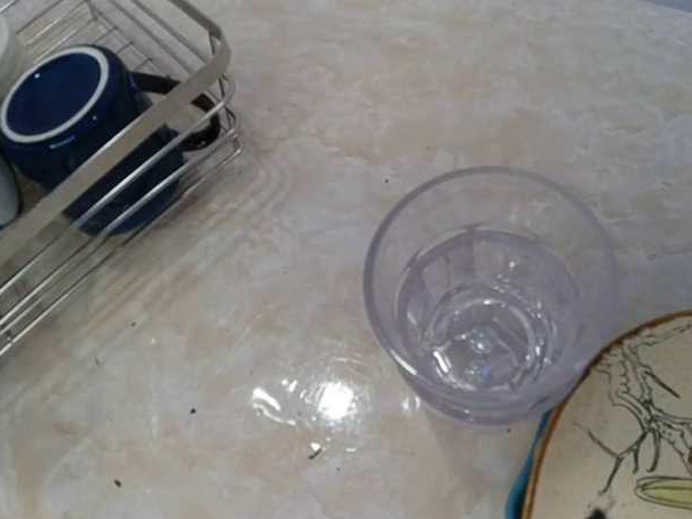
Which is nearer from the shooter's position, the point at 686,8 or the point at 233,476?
the point at 233,476

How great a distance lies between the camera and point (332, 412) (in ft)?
1.024

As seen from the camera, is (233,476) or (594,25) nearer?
(233,476)

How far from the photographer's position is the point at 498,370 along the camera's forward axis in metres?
0.302

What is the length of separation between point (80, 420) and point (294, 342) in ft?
0.461

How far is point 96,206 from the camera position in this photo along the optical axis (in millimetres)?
308

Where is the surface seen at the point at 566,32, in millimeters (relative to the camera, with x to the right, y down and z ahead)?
(166, -170, 406)

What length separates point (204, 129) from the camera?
1.114ft

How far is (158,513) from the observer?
0.983 feet

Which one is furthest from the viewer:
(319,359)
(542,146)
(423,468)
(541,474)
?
(542,146)

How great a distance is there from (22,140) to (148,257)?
0.385 ft

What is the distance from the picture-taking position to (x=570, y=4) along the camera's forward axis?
1.372ft

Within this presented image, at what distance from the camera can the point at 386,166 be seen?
0.375 metres

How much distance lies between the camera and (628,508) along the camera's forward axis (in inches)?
8.90

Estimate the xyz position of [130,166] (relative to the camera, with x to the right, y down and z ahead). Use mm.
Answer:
(-119, -52, 311)

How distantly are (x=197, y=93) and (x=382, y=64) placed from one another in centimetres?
17.3

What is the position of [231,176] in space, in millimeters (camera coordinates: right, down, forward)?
(-77, -56, 389)

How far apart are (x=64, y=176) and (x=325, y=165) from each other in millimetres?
165

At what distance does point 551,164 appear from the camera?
35.9 centimetres

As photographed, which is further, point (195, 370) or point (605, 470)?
point (195, 370)

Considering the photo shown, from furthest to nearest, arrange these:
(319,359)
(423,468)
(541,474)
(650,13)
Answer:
1. (650,13)
2. (319,359)
3. (423,468)
4. (541,474)

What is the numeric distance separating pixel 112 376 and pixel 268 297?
10.8 centimetres

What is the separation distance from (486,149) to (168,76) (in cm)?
25.3
